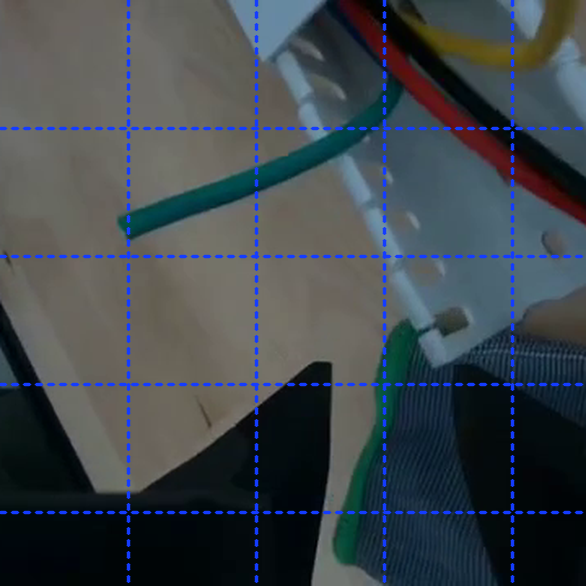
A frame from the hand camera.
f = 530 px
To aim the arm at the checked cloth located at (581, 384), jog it 45 mm to the right and 6 mm down.
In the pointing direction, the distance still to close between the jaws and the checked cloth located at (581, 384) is 11 mm.
